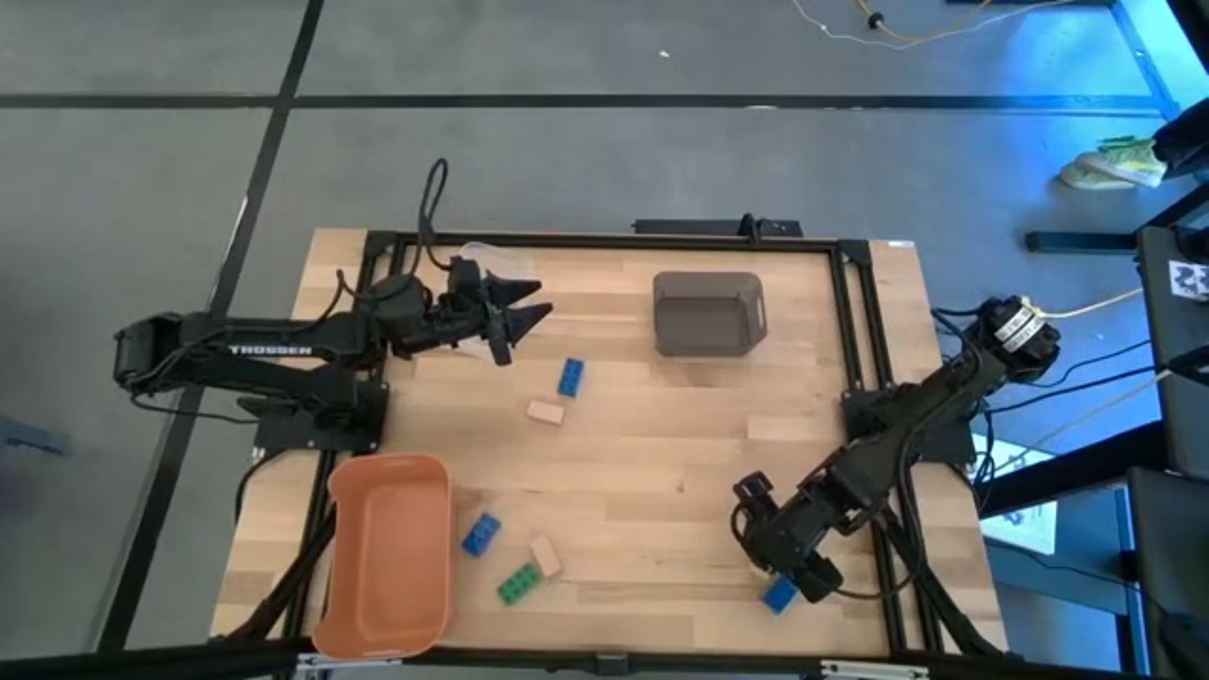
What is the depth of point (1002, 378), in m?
0.644
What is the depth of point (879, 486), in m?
0.687
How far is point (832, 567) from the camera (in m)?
0.810
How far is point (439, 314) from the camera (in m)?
0.794
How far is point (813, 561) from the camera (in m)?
0.815
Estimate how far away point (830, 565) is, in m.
0.811
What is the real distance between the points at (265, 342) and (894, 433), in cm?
75.1
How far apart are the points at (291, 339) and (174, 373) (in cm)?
13.3
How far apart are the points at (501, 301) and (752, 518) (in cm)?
47.8
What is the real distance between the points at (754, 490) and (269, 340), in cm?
66.9
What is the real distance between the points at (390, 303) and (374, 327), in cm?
6.6
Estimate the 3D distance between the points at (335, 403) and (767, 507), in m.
0.650
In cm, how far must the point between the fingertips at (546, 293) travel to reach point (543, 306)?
3.8
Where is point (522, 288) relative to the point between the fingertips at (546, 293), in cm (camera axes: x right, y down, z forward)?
-3.7, -0.9, 1.5
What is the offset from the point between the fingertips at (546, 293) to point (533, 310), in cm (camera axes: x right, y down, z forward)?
-1.4, 2.6, -3.8
